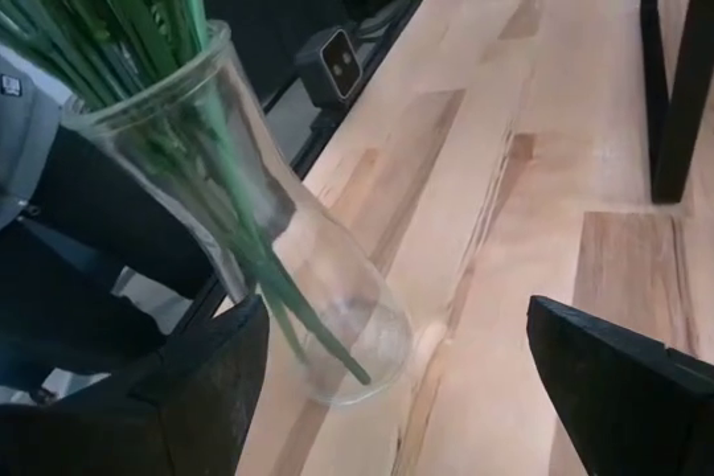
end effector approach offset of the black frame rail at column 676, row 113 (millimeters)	72
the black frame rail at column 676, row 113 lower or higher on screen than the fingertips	higher
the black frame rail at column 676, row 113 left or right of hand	right
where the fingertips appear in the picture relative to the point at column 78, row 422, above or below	above
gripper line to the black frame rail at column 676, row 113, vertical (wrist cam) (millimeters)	44 up
